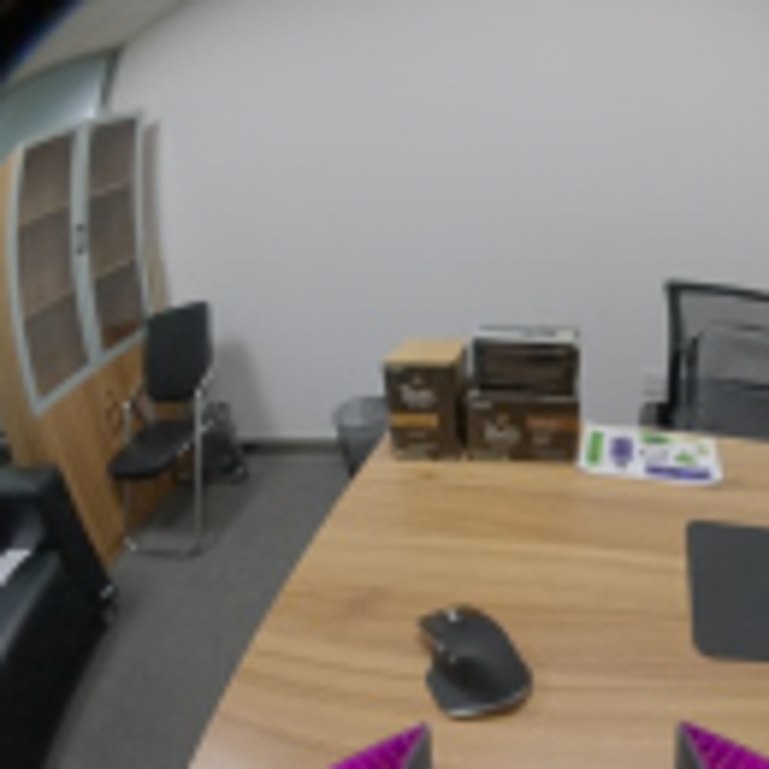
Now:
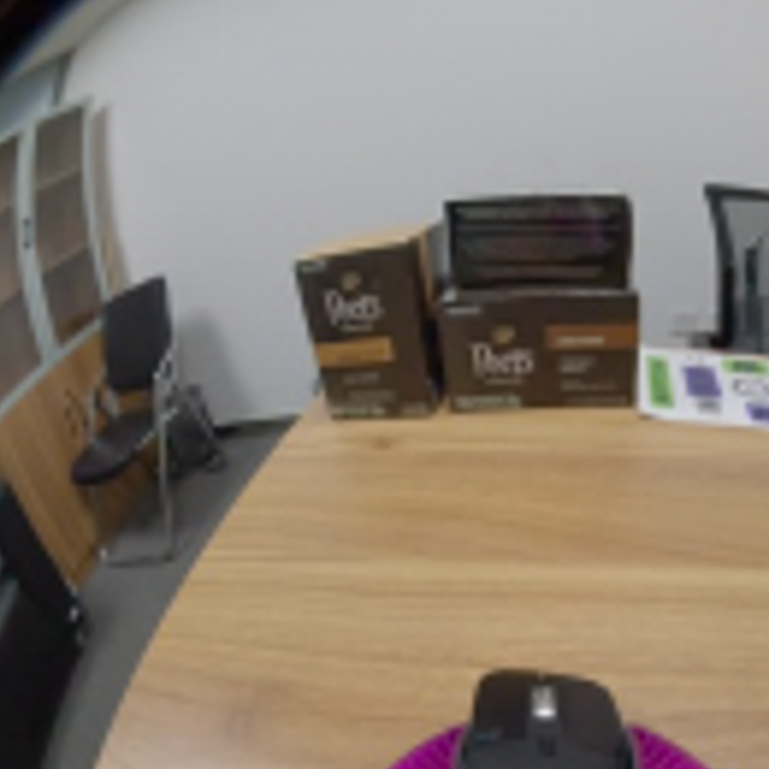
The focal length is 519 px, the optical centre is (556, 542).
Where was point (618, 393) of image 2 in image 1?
[564, 456]
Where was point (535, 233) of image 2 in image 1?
[523, 362]
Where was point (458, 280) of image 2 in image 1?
[478, 383]
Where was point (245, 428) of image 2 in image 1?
[266, 446]
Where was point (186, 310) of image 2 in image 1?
[224, 334]
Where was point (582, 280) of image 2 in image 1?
[549, 391]
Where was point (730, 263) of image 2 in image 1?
[679, 347]
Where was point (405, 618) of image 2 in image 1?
[445, 562]
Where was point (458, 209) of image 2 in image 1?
[480, 343]
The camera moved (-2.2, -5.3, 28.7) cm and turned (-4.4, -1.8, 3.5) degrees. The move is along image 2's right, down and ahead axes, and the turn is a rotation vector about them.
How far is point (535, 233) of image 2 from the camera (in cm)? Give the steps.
In image 1: (523, 362)
Lens distortion: too large to triangulate
Depth ≈ 31.7 cm
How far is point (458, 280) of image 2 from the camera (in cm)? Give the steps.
In image 1: (478, 383)
Lens distortion: too large to triangulate
Depth ≈ 34.4 cm
